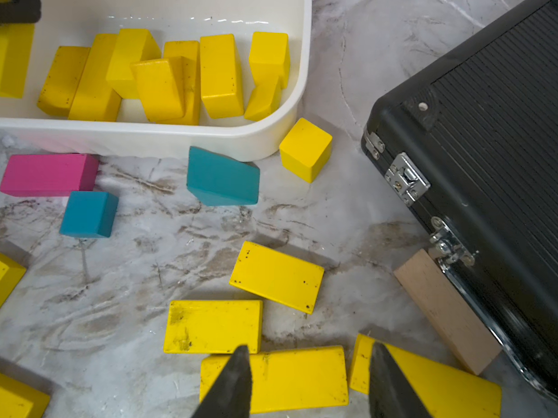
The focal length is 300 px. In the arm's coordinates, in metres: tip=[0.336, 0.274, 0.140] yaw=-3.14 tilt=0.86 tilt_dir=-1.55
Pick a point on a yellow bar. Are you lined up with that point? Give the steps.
Yellow bar: pixel (297, 378)
Going straight down, the gripper lands at: (315, 342)
Offset right in the image ≈ -0.010 m
Offset up in the image ≈ -0.019 m
Image right, in the arm's axes = (cos(yaw), sin(yaw)) = (cos(-3.14), sin(-3.14)) = (-1.000, -0.002)
Image up, in the arm's axes = (-sin(yaw), cos(yaw)) = (0.002, -1.000)
Move = offset right × image right + offset up × image up = -0.010 × (-1.000, -0.002) + (-0.019) × (0.002, -1.000) = (0.010, 0.019) m
Target = tip + move = (0.336, 0.274) + (0.010, 0.019) = (0.346, 0.293) m
Length of the move = √(0.010² + 0.019²) = 0.021 m
Lined up (within 0.02 m)? 0.021 ≥ 0.02, so no
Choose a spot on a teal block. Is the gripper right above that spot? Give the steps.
Teal block: pixel (222, 181)
Going straight down, the gripper lands at: (315, 342)
Offset right in the image ≈ -0.067 m
Offset up in the image ≈ 0.099 m
Image right, in the arm's axes = (cos(yaw), sin(yaw)) = (cos(-3.14), sin(-3.14)) = (-1.000, -0.002)
Image up, in the arm's axes = (-sin(yaw), cos(yaw)) = (0.002, -1.000)
Move = offset right × image right + offset up × image up = -0.067 × (-1.000, -0.002) + 0.099 × (0.002, -1.000) = (0.067, -0.099) m
Target = tip + move = (0.336, 0.274) + (0.067, -0.099) = (0.403, 0.175) m
Length of the move = √(0.067² + (-0.099)²) = 0.120 m
Lined up (within 0.02 m)? 0.120 ≥ 0.02, so no
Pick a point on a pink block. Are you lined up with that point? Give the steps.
Pink block: pixel (36, 174)
Going straight down, the gripper lands at: (315, 342)
Offset right in the image ≈ -0.213 m
Offset up in the image ≈ 0.106 m
Image right, in the arm's axes = (cos(yaw), sin(yaw)) = (cos(-3.14), sin(-3.14)) = (-1.000, -0.002)
Image up, in the arm's axes = (-sin(yaw), cos(yaw)) = (0.002, -1.000)
Move = offset right × image right + offset up × image up = -0.213 × (-1.000, -0.002) + 0.106 × (0.002, -1.000) = (0.213, -0.106) m
Target = tip + move = (0.336, 0.274) + (0.213, -0.106) = (0.549, 0.168) m
Length of the move = √(0.213² + (-0.106)²) = 0.238 m
Lined up (within 0.02 m)? 0.238 ≥ 0.02, so no
